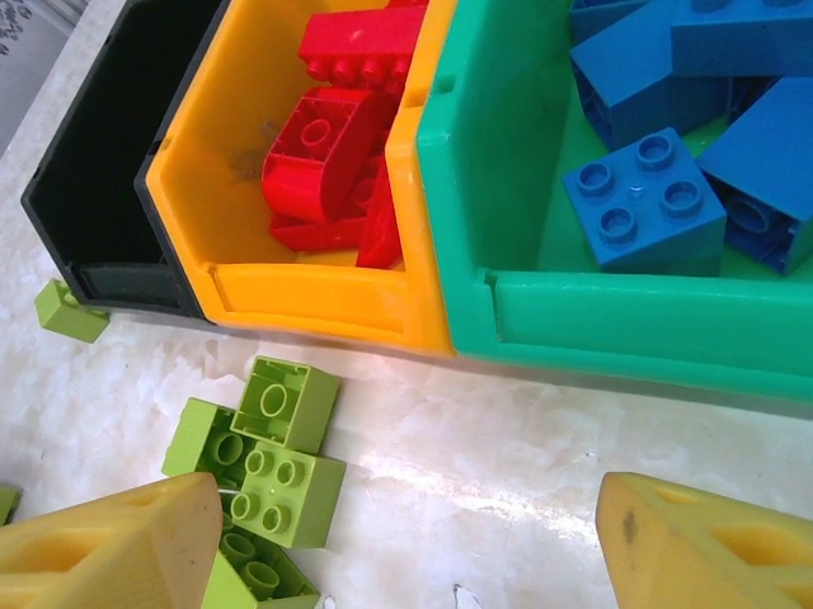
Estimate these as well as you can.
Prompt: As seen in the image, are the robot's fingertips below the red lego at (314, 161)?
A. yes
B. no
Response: A

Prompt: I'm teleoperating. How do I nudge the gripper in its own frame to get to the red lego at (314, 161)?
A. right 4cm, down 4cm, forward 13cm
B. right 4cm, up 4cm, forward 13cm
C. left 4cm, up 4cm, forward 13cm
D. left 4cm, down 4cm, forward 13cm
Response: C

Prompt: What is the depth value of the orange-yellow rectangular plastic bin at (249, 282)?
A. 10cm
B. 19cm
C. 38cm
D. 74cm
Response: B

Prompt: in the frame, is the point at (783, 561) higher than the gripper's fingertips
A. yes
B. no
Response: B

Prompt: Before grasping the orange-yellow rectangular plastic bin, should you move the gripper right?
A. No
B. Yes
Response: A

